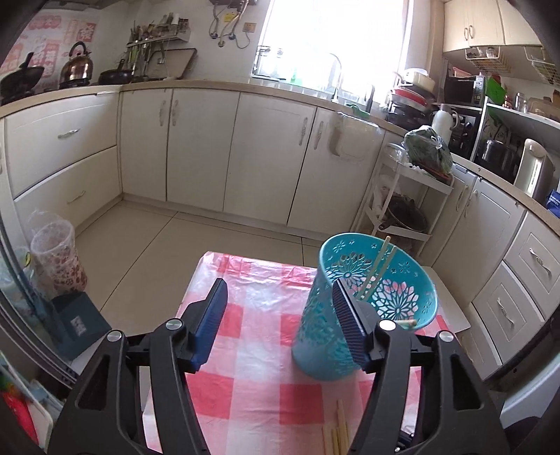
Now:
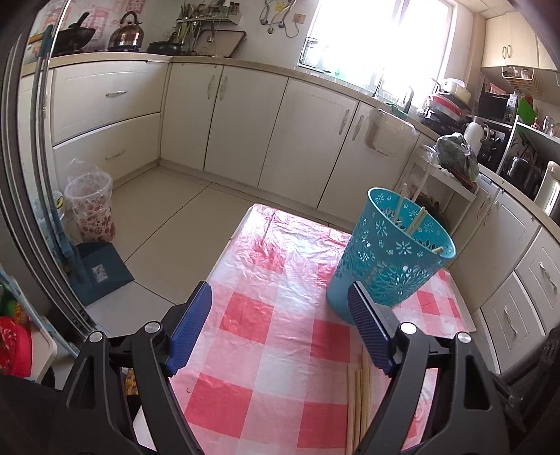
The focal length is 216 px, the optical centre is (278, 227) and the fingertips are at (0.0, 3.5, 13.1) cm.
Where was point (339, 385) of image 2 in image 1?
[314, 447]
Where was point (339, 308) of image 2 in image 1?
[307, 367]
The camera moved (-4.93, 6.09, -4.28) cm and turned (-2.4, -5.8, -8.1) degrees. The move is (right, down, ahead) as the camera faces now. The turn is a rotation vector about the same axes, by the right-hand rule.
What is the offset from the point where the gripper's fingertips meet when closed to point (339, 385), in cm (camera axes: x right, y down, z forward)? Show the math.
Same point in image 1: (314, 447)
Lens distortion: too large to triangulate
Estimated depth ~ 19.0 cm
Right of the camera ~ 7.0 cm
Down from the camera ~ 18.0 cm
Offset = (right, down, depth) - fingertips = (7.0, 18.0, 19.0) - (0.0, 3.5, 13.1) = (7.0, 14.5, 5.9) cm
Is that point where the fingertips would close? no
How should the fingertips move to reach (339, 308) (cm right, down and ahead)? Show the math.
Same point in image 1: (307, 367)
Lens distortion: too large to triangulate
Estimated depth ~ 27.1 cm
Right of the camera ~ 8.3 cm
Down from the camera ~ 11.1 cm
Offset = (right, down, depth) - fingertips = (8.3, 11.1, 27.1) - (0.0, 3.5, 13.1) = (8.3, 7.6, 14.0) cm
Is that point where the fingertips would close? no
